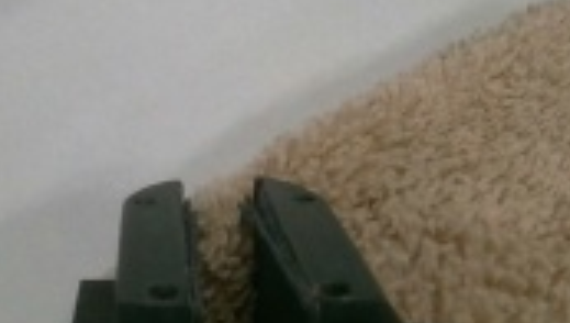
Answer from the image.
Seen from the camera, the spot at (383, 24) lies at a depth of 6.0 inches.
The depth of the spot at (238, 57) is 5.4 inches.
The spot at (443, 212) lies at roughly 4.2 inches from the camera.
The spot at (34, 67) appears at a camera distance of 4.8 inches.
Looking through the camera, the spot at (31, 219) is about 4.3 inches away.
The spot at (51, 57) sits 4.8 inches from the camera.
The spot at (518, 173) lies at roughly 4.5 inches from the camera.
